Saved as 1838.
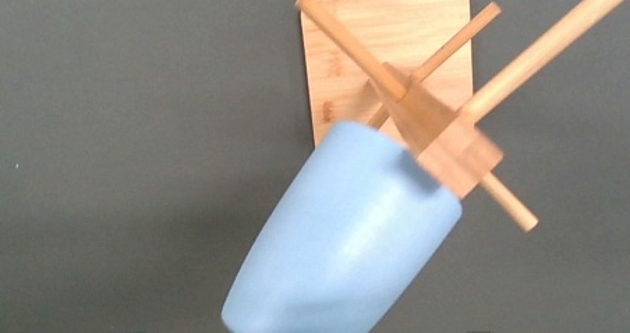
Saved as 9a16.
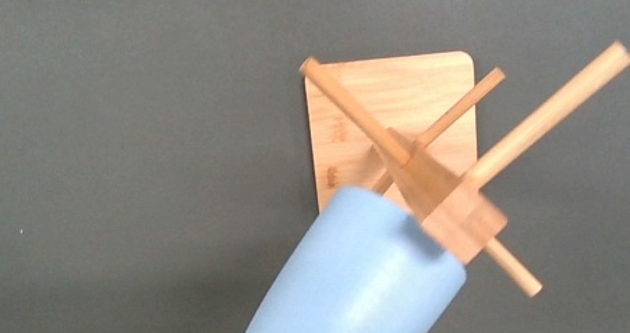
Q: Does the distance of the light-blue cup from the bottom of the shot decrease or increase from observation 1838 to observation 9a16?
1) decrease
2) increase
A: 1)
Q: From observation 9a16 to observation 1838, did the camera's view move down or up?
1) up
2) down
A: 2)
